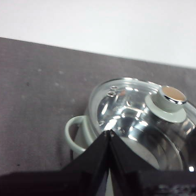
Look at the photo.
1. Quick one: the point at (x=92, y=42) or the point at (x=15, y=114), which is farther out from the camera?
The point at (x=92, y=42)
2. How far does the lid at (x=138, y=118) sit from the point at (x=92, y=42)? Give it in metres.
0.475 m
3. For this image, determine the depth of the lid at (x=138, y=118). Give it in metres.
0.382 m
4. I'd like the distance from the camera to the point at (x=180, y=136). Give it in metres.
0.366 m
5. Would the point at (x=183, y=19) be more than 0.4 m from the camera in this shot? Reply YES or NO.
YES
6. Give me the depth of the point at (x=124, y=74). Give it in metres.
0.687 m
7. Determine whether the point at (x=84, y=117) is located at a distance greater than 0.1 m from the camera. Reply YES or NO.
YES
